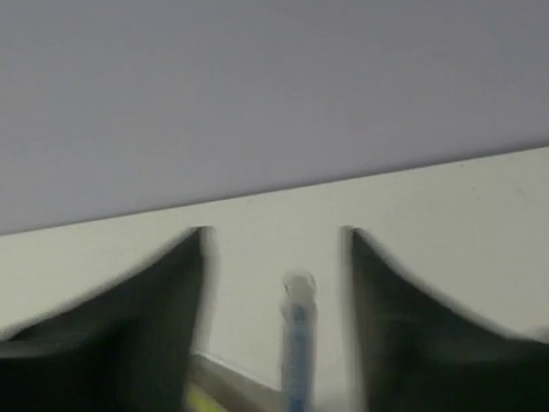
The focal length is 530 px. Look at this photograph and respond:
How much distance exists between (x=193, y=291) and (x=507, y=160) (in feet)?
1.142

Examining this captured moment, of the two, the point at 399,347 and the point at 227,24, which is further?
the point at 227,24

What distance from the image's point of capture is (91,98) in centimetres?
32.2

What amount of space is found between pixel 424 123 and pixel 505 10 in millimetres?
99

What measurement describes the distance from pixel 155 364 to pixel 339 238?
0.971ft

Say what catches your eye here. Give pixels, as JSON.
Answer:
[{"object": "thin blue-and-clear pen", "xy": [295, 372]}]

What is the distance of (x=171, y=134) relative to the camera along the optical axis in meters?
0.356

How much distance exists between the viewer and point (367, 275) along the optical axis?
10.9 cm

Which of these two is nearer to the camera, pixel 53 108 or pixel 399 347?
pixel 399 347

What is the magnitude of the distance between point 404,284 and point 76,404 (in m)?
0.060

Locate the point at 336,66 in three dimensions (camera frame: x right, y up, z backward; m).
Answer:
(0.039, 0.088, -0.322)

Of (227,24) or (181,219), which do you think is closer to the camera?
(227,24)

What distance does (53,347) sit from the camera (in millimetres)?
69

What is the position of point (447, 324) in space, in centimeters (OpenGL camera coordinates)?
(2.7, -1.8, -8.1)

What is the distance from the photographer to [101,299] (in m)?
0.095

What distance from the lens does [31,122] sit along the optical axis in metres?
0.333

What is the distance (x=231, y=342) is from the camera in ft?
1.159

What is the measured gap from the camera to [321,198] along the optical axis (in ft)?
1.346
